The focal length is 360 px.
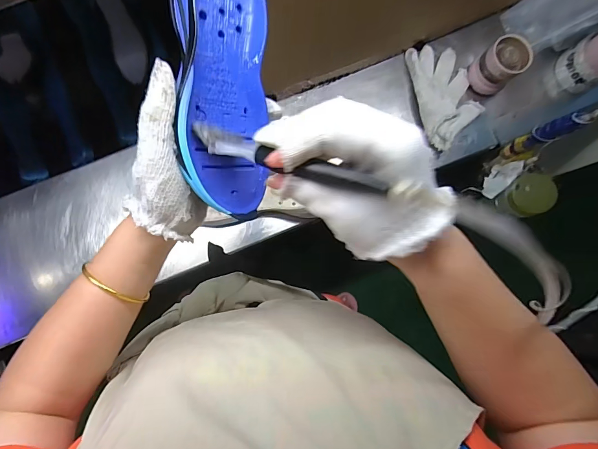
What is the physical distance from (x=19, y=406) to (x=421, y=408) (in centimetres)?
28.8

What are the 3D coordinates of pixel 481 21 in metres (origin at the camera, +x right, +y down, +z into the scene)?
(0.322, -0.362, 0.737)

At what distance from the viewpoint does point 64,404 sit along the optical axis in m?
0.26

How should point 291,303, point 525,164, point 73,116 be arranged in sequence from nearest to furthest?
point 291,303, point 73,116, point 525,164

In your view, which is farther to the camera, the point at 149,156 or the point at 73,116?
the point at 73,116

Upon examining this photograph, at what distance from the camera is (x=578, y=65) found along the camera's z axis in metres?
0.69

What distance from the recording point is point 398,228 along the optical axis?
233mm

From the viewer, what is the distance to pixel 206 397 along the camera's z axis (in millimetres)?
210

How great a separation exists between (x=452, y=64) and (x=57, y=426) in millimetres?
776

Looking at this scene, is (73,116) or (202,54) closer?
(202,54)

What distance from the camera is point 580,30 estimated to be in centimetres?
68.6

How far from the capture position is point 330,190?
9.47 inches

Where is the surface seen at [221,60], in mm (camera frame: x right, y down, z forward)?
(-61, -123, 282)

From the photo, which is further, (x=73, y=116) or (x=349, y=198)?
(x=73, y=116)

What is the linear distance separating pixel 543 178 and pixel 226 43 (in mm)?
721

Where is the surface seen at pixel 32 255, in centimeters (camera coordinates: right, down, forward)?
(-45.7, 5.2, 57.0)

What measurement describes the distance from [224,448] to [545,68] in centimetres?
85.3

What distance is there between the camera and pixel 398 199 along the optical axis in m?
0.21

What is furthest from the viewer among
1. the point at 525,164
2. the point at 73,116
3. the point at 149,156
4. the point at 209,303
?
the point at 525,164

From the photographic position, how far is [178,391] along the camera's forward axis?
8.30 inches

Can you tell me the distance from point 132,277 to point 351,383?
189 millimetres

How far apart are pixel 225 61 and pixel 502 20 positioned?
61.8 cm

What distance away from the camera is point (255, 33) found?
0.29m
